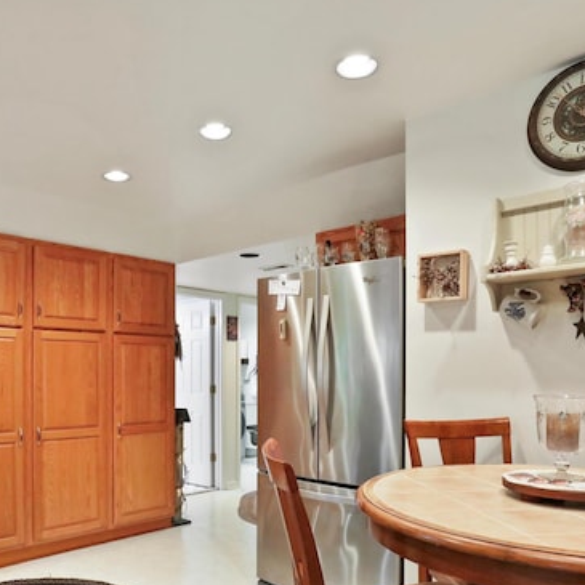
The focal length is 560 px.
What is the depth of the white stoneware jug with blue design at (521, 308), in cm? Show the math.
Edge pixels: (500, 308), (541, 308)
Actual span: about 16.5 cm
Span in the image = 541 - 500 = 41 px
Distance = focal length * actual span / span in the image = 560 * 16.5 / 41 = 225.4 cm
